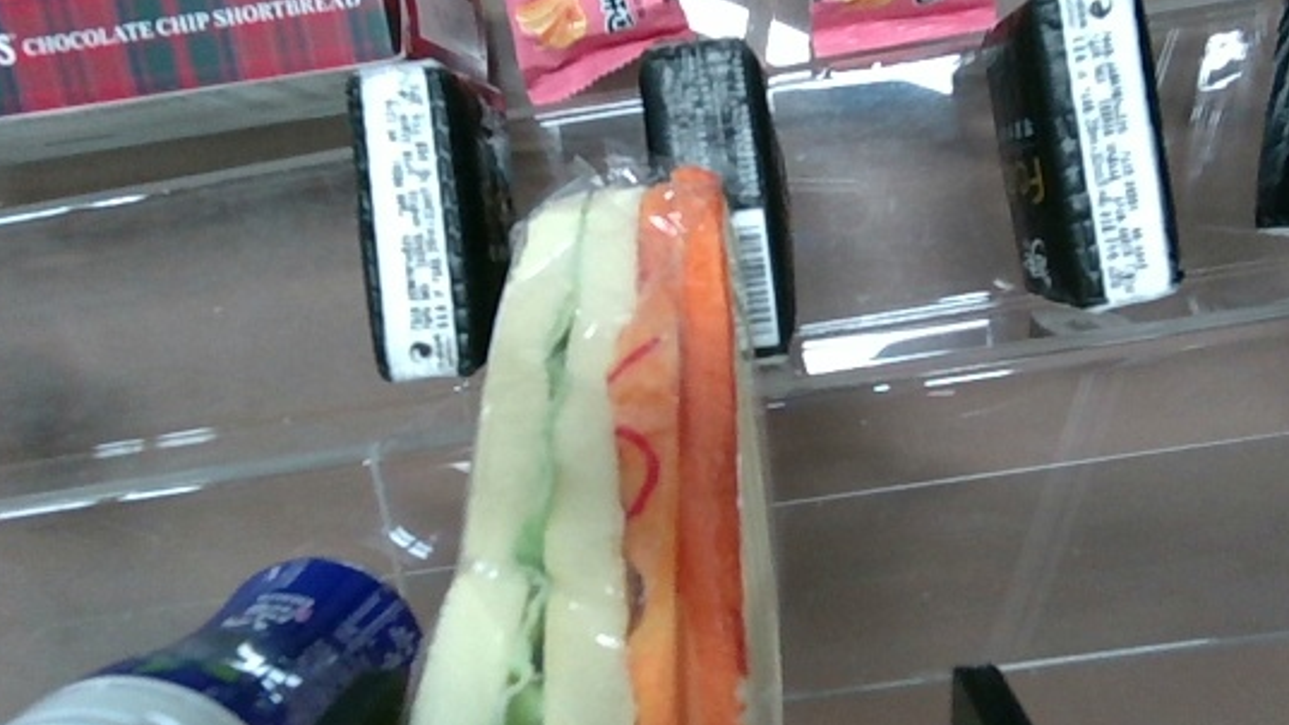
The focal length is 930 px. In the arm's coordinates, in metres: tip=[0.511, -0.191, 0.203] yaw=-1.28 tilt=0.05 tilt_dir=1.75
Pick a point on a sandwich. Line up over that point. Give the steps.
Sandwich: at (608, 598)
Going straight down, the gripper lands at: (689, 676)
Gap right in the picture ≈ -0.011 m
Gap up in the picture ≈ 0.018 m
Picture right, in the arm's axes = (cos(yaw), sin(yaw)) = (cos(-1.28), sin(-1.28)) = (0.287, -0.958)
Picture up, in the arm's axes = (-sin(yaw), cos(yaw)) = (0.958, 0.287)
Move = gap right * picture right + gap up * picture up = -0.011 * (0.287, -0.958) + 0.018 * (0.958, 0.287) = (0.014, 0.016) m
New position = tip + move = (0.511, -0.191) + (0.014, 0.016) = (0.525, -0.175) m
Distance to move = sqrt(0.014^2 + 0.016^2) = 0.021 m
Lined up before moving (within 0.02 m)? 0.021 >= 0.02, so no
